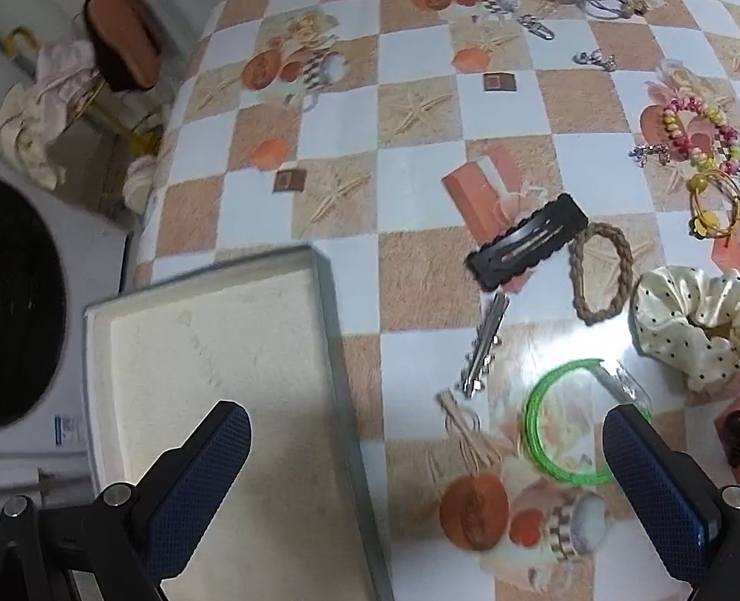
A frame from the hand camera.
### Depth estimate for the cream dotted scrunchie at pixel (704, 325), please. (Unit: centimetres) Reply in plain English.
19.9 cm from the camera.

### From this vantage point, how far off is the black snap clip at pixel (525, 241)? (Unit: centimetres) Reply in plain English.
Maybe 25.2 cm.

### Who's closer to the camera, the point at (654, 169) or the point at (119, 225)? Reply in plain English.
The point at (654, 169) is in front.

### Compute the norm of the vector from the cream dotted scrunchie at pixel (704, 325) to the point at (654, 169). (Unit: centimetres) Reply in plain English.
The distance is about 12.1 cm.

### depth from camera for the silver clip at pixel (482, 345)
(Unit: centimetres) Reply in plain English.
I'd estimate 24.7 cm.

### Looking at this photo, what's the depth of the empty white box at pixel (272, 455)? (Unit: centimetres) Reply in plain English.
About 26.0 cm.

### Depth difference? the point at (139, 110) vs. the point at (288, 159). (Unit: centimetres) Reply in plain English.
The gap is 66.1 cm.

